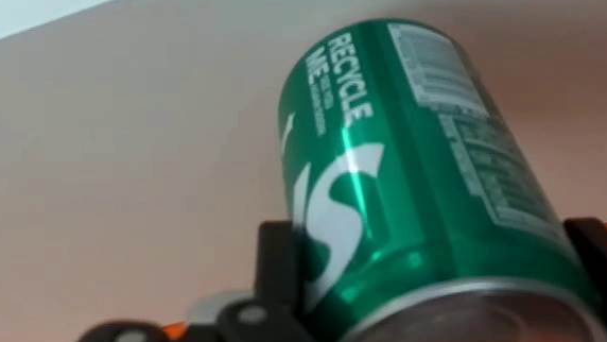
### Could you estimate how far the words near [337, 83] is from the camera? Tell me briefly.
The camera is 7.3 inches from the words near [337, 83].

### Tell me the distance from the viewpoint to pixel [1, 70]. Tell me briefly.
I'd say 8.6 inches.

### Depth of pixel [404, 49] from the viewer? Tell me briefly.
7.6 inches or so.

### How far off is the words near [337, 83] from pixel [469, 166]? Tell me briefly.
It's about 1.8 inches.

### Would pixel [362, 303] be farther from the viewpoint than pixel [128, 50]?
No.

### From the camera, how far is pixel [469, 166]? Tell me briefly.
About 6.0 inches from the camera.

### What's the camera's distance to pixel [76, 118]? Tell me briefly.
Somewhere near 9.4 inches.

